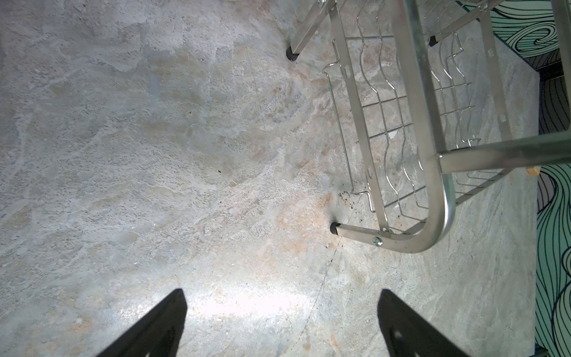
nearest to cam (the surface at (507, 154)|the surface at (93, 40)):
The surface at (507, 154)
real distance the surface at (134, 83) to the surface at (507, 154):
29 cm
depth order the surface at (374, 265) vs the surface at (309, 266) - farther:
The surface at (374, 265)
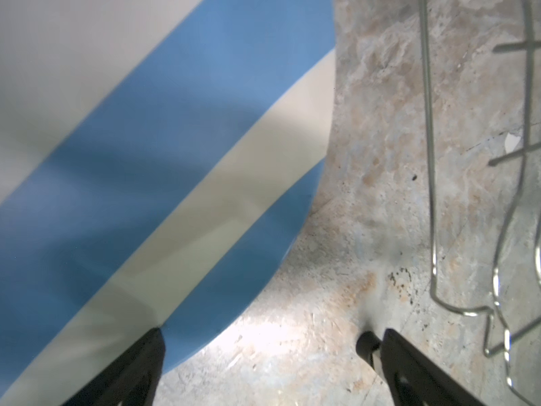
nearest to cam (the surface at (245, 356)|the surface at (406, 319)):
The surface at (245, 356)
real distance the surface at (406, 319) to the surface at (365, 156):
11 cm
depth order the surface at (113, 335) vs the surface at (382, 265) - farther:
The surface at (382, 265)
